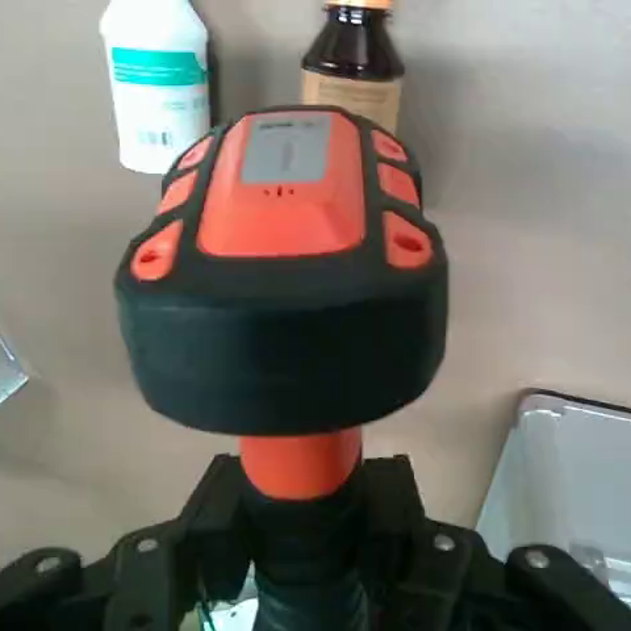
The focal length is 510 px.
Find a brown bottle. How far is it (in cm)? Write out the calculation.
Pixel: (352, 72)
Endpoints: (301, 66), (402, 66)
Size in pixels = 402 - 301 = 101 px
Physical size ~ 4.2 cm
Depth = focal length * physical size / size in pixels = 510 * 4.2 / 101 = 21.2 cm
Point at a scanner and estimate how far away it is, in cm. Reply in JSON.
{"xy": [283, 270], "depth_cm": 7.8}
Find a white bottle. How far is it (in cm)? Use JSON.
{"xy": [158, 78], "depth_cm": 22.2}
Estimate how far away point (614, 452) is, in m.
0.26
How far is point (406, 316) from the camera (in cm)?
7.8
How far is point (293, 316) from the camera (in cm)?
7.3
